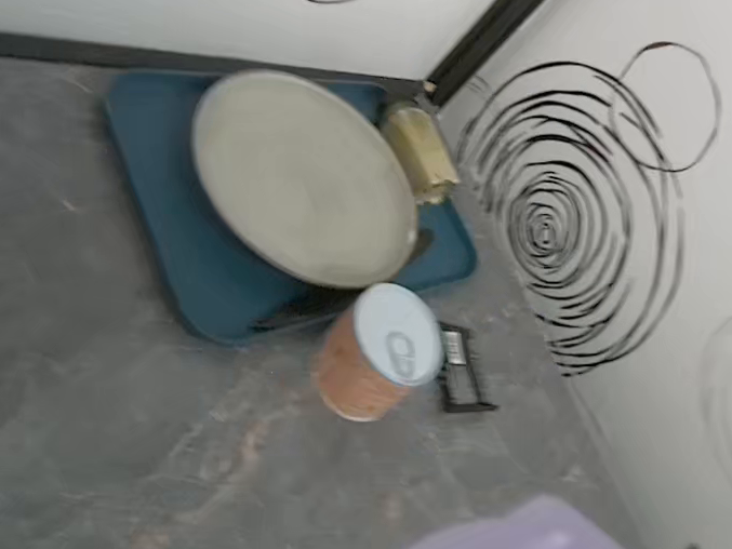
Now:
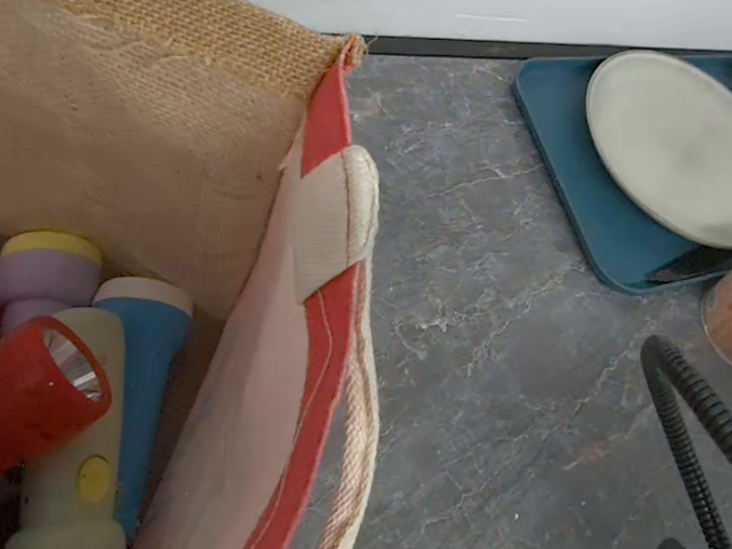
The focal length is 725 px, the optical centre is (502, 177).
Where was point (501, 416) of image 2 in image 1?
[24, 515]
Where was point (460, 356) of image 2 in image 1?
out of view
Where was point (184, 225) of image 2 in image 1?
out of view
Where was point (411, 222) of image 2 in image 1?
out of view
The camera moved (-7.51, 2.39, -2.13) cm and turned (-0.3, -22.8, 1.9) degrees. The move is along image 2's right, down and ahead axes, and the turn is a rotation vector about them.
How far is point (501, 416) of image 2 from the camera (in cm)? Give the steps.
Match in image 1: (24, 515)
Lens distortion: small, but non-square pixels can throw off triangulation
Depth by eye ≈ 45.7 cm
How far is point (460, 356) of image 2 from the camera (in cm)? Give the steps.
Match in image 1: out of view, so can't triangulate
Depth by eye ≈ 46.9 cm
